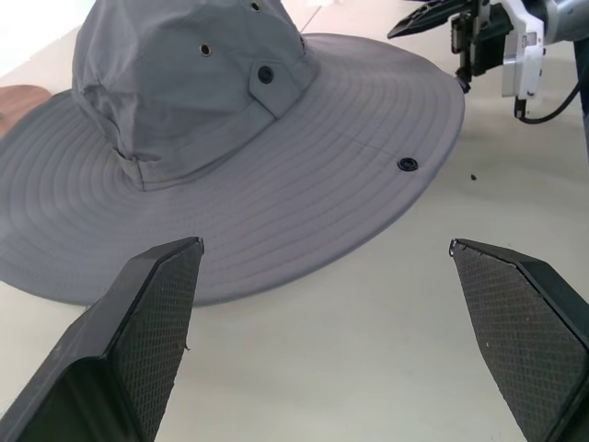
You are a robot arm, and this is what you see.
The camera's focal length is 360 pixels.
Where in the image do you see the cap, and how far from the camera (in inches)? (231, 137), 8.6 in
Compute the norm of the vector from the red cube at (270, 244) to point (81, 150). not in view
